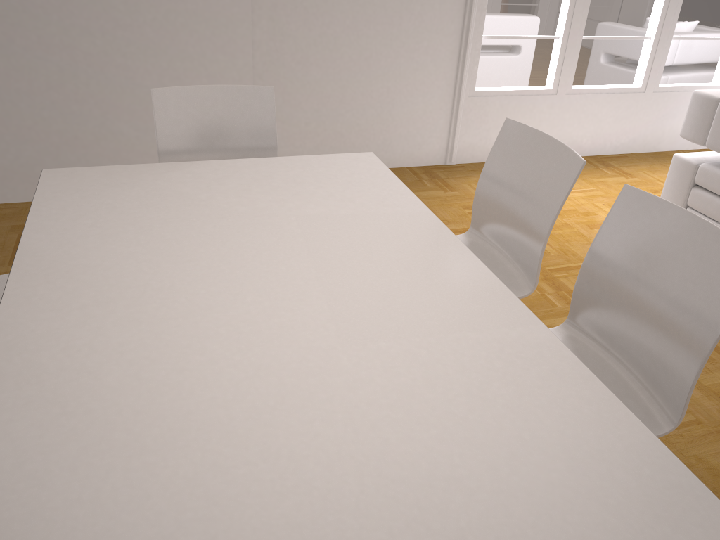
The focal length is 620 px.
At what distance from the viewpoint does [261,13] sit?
3.68 m

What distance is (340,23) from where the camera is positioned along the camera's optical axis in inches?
152

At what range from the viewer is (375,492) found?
3.31 feet

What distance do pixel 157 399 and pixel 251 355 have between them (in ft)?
0.69

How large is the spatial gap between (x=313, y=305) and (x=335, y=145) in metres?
2.87

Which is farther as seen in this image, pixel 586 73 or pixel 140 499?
pixel 586 73

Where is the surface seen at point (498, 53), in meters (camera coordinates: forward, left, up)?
(4.33, -0.96, 1.42)

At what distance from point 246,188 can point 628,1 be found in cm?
367

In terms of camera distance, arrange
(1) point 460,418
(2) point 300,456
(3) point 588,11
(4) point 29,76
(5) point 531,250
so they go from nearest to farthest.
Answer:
(2) point 300,456 < (1) point 460,418 < (5) point 531,250 < (4) point 29,76 < (3) point 588,11

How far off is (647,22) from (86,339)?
183 inches

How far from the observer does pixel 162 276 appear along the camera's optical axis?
156 cm

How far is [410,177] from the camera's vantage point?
4.29 m

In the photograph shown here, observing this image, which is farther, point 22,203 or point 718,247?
point 22,203

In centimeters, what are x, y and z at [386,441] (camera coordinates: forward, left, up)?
(111, -5, -33)

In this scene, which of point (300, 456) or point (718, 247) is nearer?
point (300, 456)

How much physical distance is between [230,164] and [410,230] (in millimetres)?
792

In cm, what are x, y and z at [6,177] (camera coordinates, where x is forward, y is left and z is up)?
(350, 198, 45)

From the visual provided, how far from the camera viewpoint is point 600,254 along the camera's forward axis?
179cm

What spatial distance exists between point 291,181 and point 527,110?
9.58ft

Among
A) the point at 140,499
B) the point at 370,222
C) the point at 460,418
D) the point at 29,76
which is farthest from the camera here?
the point at 29,76

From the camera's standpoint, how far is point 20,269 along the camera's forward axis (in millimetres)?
1551

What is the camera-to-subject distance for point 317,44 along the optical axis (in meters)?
3.87

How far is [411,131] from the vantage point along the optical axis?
14.3ft
